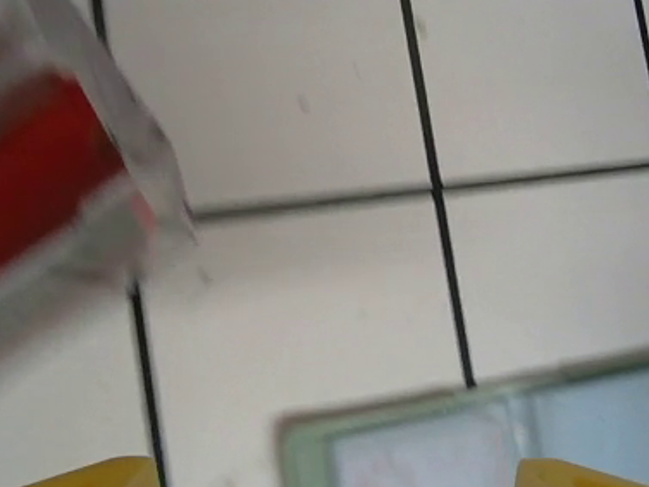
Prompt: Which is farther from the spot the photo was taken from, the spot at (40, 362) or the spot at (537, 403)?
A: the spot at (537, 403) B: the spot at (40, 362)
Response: A: the spot at (537, 403)

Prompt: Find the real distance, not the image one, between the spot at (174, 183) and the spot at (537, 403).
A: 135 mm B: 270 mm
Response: A: 135 mm

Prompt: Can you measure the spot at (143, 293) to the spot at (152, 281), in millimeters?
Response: 4 mm

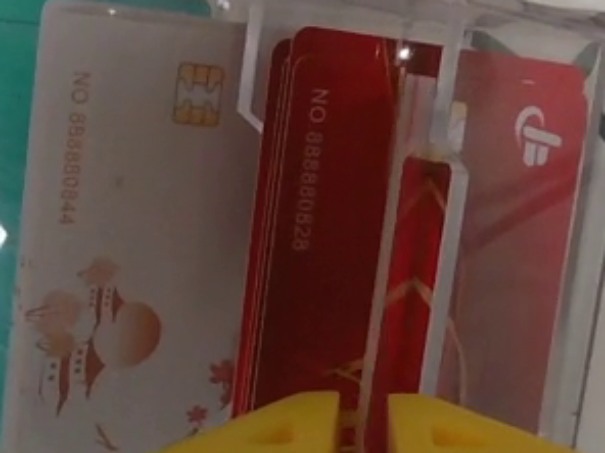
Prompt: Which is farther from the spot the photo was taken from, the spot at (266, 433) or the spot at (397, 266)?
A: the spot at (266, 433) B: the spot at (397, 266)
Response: B: the spot at (397, 266)

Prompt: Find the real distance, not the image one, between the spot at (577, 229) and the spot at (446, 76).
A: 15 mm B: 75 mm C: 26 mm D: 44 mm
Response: D: 44 mm

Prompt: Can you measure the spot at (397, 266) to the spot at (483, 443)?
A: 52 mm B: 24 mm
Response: A: 52 mm

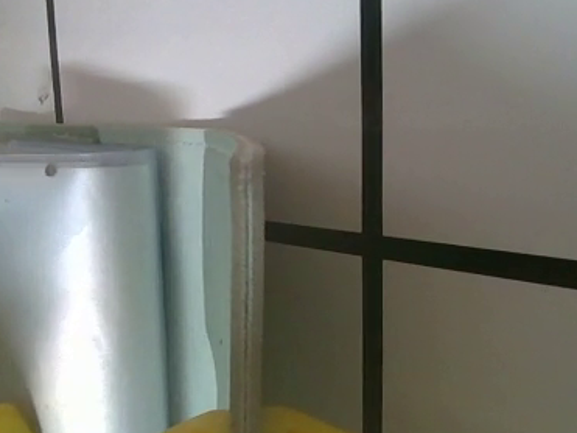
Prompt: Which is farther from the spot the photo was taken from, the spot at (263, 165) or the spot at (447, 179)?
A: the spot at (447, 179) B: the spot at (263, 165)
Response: B: the spot at (263, 165)

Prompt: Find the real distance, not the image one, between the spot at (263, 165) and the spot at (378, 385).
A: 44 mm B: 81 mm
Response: A: 44 mm

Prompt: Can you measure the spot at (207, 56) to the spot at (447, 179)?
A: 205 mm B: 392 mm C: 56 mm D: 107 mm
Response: C: 56 mm

